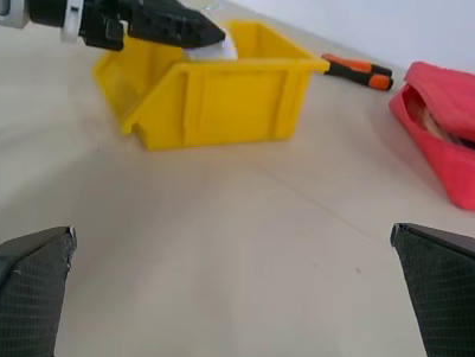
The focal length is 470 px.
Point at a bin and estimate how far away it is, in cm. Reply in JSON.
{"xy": [178, 102], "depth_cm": 38.6}
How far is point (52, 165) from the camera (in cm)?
37.5
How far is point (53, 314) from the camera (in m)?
0.089
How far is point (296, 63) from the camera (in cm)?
40.8
